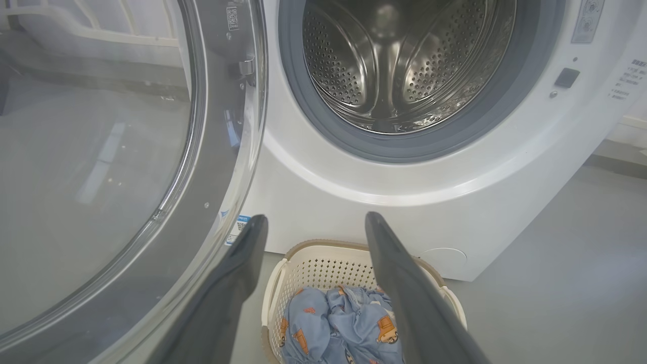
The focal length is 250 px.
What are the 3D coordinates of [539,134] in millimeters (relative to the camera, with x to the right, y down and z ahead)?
(295, -56, 333)

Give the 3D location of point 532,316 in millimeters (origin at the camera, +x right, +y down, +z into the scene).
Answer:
(447, 299, 516)

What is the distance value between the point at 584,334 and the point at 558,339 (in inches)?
2.94

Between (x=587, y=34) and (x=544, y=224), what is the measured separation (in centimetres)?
68.6

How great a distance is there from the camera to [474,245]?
0.470 meters

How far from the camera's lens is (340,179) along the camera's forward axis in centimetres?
42.2

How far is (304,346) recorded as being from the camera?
0.390 m

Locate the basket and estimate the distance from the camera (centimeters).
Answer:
(324, 265), 48.9 centimeters

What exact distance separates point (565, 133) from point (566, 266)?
53.3 centimetres

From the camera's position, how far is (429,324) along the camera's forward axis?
0.211ft

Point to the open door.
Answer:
[101, 167]

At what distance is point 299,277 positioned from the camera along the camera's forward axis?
1.591 feet

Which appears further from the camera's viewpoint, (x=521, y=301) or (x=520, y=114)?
(x=521, y=301)

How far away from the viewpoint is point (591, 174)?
1.001 m

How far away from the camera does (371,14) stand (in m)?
0.527

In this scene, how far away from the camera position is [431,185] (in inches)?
16.17

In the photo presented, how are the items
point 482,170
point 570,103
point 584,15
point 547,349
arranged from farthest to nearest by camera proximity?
point 547,349 > point 482,170 > point 570,103 > point 584,15

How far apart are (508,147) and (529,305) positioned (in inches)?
16.44

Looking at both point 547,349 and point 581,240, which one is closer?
point 547,349
